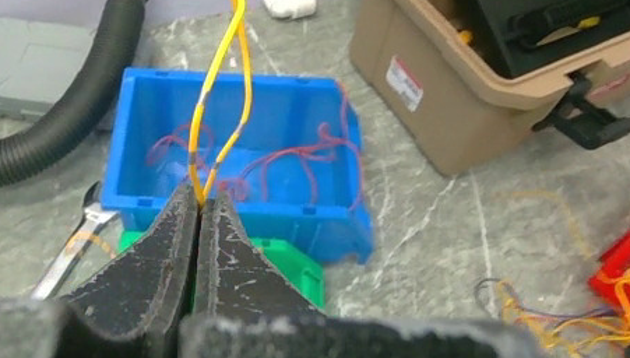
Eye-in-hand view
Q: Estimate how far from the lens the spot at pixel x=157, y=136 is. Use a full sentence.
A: From the lens, the spot at pixel x=157, y=136 is about 62.7 centimetres away.
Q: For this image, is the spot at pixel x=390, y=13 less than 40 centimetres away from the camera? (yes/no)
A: no
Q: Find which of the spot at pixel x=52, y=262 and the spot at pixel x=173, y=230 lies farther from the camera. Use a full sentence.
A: Measured from the camera, the farther of the spot at pixel x=52, y=262 and the spot at pixel x=173, y=230 is the spot at pixel x=52, y=262.
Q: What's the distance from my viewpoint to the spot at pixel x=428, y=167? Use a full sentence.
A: In this image, the depth of the spot at pixel x=428, y=167 is roughly 68.9 centimetres.
